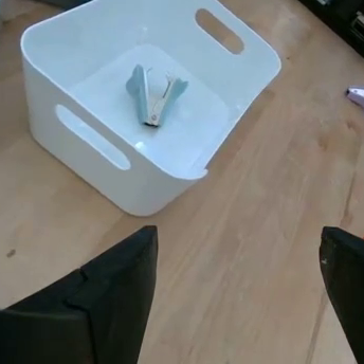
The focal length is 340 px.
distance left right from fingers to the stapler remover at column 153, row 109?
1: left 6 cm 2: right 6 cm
1
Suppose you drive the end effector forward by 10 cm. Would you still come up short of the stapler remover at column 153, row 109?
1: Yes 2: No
1
